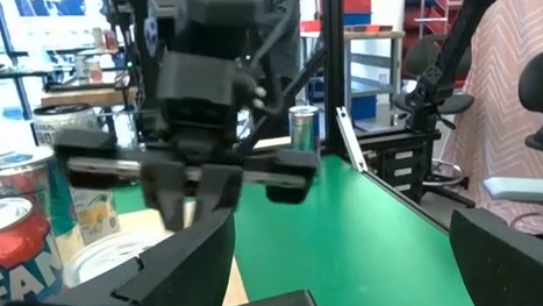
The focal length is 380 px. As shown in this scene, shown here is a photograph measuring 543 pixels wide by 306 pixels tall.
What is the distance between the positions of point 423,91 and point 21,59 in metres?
3.818

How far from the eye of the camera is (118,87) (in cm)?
196.3

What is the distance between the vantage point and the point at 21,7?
139.73 inches

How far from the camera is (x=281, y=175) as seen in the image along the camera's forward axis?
0.299m

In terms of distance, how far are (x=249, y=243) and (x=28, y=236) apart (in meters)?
0.311

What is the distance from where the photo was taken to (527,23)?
2014 millimetres

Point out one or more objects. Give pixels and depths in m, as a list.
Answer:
- table [369, 262]: 0.458 m

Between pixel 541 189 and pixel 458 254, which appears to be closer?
pixel 458 254

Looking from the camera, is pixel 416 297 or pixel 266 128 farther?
pixel 266 128

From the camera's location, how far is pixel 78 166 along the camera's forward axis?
28.1cm

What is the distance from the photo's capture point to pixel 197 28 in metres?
0.282

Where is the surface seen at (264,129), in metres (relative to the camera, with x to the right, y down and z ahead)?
(-0.013, -0.051, 0.843)

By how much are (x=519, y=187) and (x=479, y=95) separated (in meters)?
2.086

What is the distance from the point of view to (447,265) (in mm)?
436

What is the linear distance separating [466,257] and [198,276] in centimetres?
6.7

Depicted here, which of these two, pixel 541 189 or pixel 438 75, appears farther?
pixel 438 75

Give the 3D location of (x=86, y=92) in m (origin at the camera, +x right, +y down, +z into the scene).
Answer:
(-0.877, -0.288, 1.890)

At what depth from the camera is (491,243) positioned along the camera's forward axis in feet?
0.267
